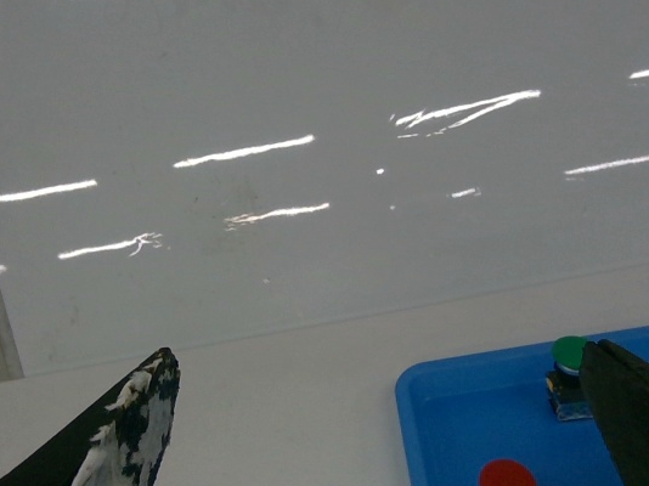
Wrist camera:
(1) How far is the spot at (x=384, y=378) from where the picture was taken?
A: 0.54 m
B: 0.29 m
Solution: A
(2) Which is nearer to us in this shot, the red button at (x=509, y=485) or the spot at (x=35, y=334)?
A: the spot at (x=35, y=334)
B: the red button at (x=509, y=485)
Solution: B
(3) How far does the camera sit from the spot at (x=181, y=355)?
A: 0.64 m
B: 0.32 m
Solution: A
